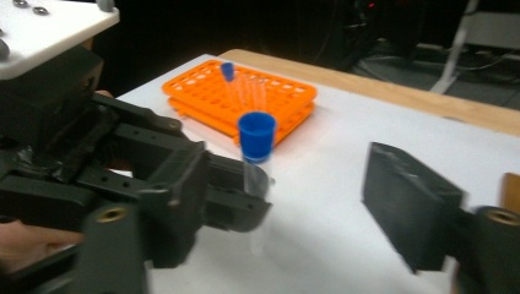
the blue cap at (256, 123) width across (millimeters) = 14
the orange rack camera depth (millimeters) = 407
